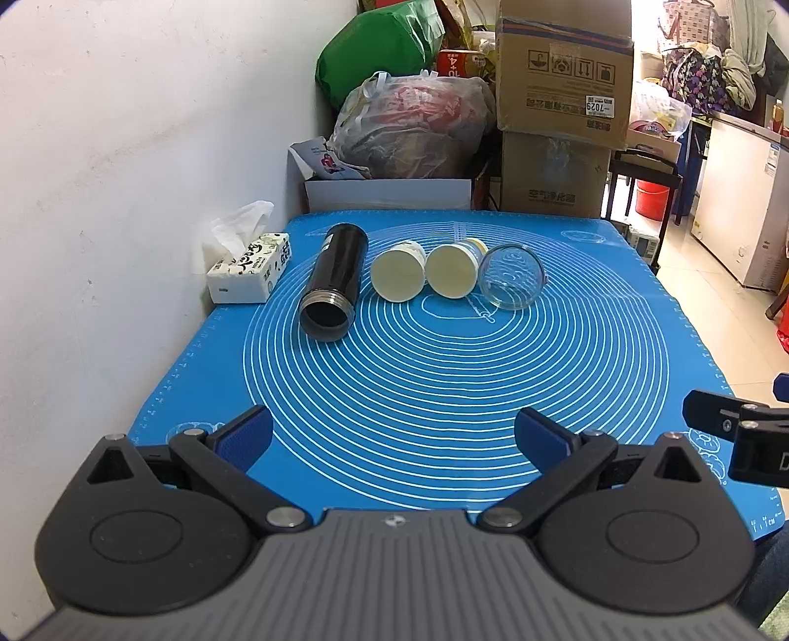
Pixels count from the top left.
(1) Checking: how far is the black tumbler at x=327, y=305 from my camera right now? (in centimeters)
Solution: Approx. 40.2 centimeters
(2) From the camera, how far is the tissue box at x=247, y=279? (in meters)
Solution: Approx. 0.471 meters
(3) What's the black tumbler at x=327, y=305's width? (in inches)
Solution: Approx. 2.4 inches
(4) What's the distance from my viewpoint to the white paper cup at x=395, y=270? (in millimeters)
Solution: Approx. 455 millimeters
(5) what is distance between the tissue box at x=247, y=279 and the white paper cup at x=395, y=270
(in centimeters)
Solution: Approx. 20.2 centimeters
